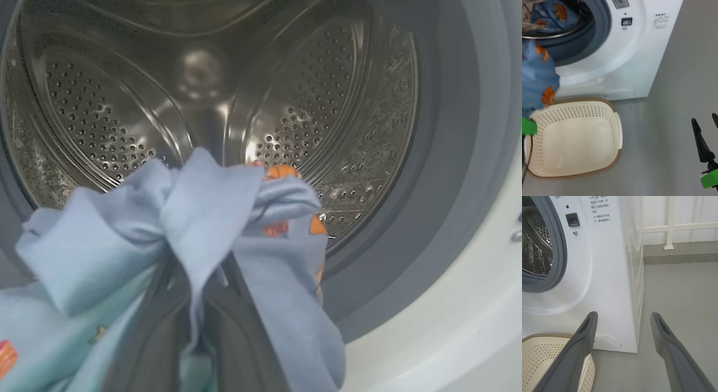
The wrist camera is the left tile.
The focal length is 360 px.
Q: is the clothes near (89, 264) nearer to camera compared to the surface at (444, 349)
(yes/no)
A: Yes
Q: Do you think the surface at (334, 267) or the surface at (464, 248) is closer to the camera?
A: The surface at (464, 248)
Q: Can you tell me whether the surface at (316, 156) or the surface at (393, 228) is closer to the camera?
A: The surface at (393, 228)
Q: Give me the range from the camera to the surface at (441, 17).
A: 19.7 cm
